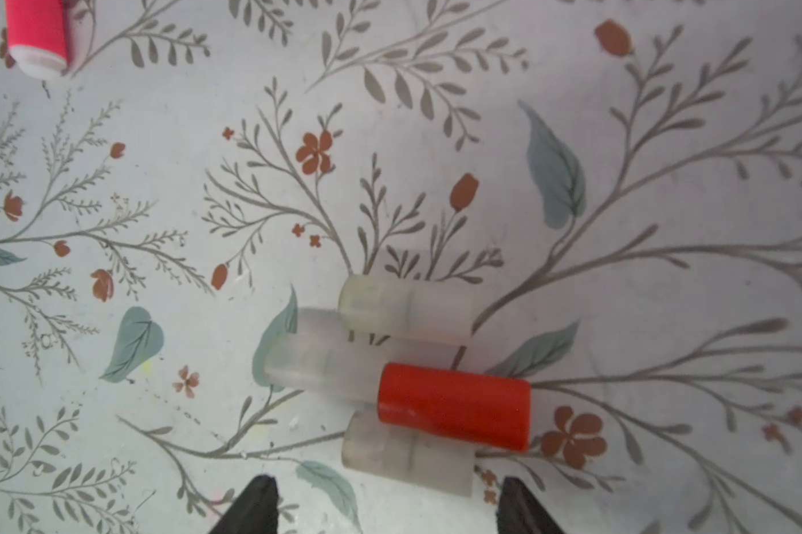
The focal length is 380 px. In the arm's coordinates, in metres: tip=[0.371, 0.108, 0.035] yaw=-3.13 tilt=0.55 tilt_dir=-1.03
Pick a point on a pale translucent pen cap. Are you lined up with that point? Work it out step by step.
Pale translucent pen cap: pixel (397, 453)
Going straight down, the gripper lands at: (404, 461)
Error right in the picture ~ -0.002 m
Error up in the picture ~ 0.002 m
Picture right, in the arm's axes = (cos(yaw), sin(yaw)) = (cos(-3.13), sin(-3.13)) = (-1.000, -0.012)
Picture up, in the arm's axes = (-sin(yaw), cos(yaw)) = (0.012, -1.000)
Move = error right * picture right + error up * picture up = -0.002 * (-1.000, -0.012) + 0.002 * (0.012, -1.000) = (0.002, -0.002) m
New position = tip + move = (0.371, 0.108) + (0.002, -0.002) = (0.373, 0.106) m
Distance to move = sqrt(0.002**2 + (-0.002)**2) = 0.003 m
Lined up (within 0.02 m)? 0.003 < 0.02, so yes
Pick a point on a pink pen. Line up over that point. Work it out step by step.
Pink pen: pixel (26, 4)
Going straight down, the gripper lands at: (404, 461)
Error right in the picture ~ -0.131 m
Error up in the picture ~ 0.142 m
Picture right, in the arm's axes = (cos(yaw), sin(yaw)) = (cos(-3.13), sin(-3.13)) = (-1.000, -0.012)
Picture up, in the arm's axes = (-sin(yaw), cos(yaw)) = (0.012, -1.000)
Move = error right * picture right + error up * picture up = -0.131 * (-1.000, -0.012) + 0.142 * (0.012, -1.000) = (0.133, -0.140) m
New position = tip + move = (0.371, 0.108) + (0.133, -0.140) = (0.504, -0.032) m
Distance to move = sqrt(0.133**2 + (-0.140)**2) = 0.193 m
Lined up before moving (within 0.02 m)? 0.193 >= 0.02, so no
